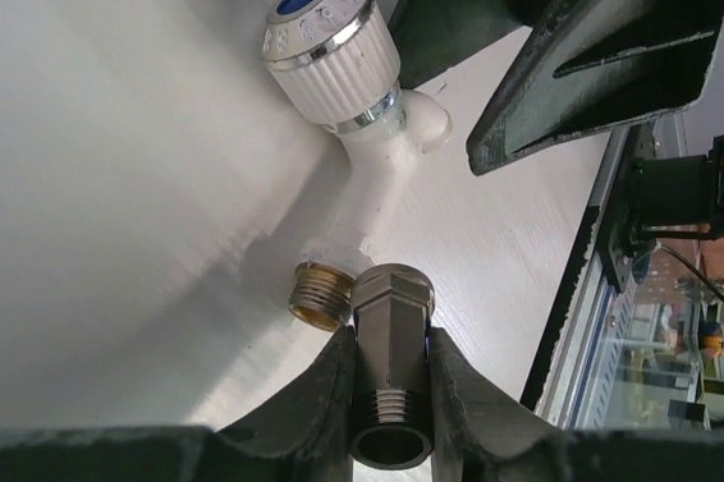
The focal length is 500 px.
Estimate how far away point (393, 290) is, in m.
0.138
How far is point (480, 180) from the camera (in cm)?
26.6
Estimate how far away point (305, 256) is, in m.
0.160
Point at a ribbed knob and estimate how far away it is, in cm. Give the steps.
Location: (329, 50)
Endpoints: (275, 78), (387, 26)
Apparent size = sqrt((387 - 275)**2 + (78 - 26)**2) = 123 px
Actual size ~ 3.6 cm
Depth = focal length * actual size / apparent size = 500 * 3.6 / 123 = 14.6 cm
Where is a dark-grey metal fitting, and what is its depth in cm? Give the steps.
Location: (392, 295)
Endpoints: (391, 469), (393, 265)
Apparent size = sqrt((393 - 391)**2 + (469 - 265)**2) = 204 px
Actual size ~ 5.6 cm
Depth = focal length * actual size / apparent size = 500 * 5.6 / 204 = 13.7 cm
